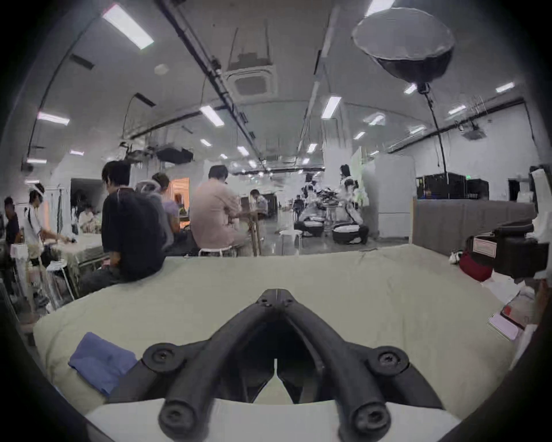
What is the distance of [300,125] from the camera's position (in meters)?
6.696

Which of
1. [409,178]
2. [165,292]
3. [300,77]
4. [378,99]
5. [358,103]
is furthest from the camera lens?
[358,103]

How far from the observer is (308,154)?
7690 millimetres

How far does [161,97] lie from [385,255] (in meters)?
7.232

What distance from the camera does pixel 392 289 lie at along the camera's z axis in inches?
19.65

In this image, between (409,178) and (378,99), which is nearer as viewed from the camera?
(409,178)

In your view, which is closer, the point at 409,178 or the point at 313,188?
the point at 409,178

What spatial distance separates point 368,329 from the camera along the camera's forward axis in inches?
13.14

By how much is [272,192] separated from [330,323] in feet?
25.837

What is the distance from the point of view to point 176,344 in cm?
29.4

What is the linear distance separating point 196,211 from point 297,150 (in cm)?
762.0

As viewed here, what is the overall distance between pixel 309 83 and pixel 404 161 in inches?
159.75

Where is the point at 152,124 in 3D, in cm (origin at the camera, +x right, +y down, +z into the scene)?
(-546.2, -425.4, 499.0)

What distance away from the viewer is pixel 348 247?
2778 millimetres

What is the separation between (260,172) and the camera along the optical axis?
8083mm

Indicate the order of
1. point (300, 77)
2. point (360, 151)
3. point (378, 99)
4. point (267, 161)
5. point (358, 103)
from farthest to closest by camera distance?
point (267, 161) → point (358, 103) → point (378, 99) → point (300, 77) → point (360, 151)

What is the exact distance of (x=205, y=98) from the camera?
164.62 inches

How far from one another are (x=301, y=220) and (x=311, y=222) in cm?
24.5

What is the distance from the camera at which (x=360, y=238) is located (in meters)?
2.804

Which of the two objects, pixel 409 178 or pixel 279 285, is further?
pixel 409 178

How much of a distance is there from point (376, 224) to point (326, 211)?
133.9 cm

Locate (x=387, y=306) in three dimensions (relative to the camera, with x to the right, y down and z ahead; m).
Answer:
(0.364, 0.278, 0.411)

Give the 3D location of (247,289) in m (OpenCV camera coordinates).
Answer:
(-0.121, 0.278, 0.632)
